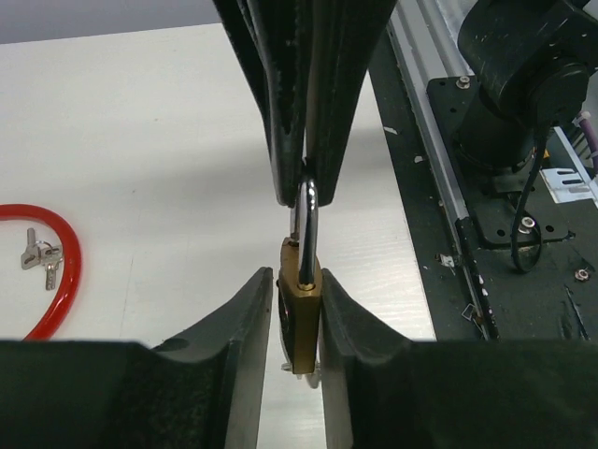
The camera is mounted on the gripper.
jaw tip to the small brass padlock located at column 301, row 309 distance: 4.3 cm
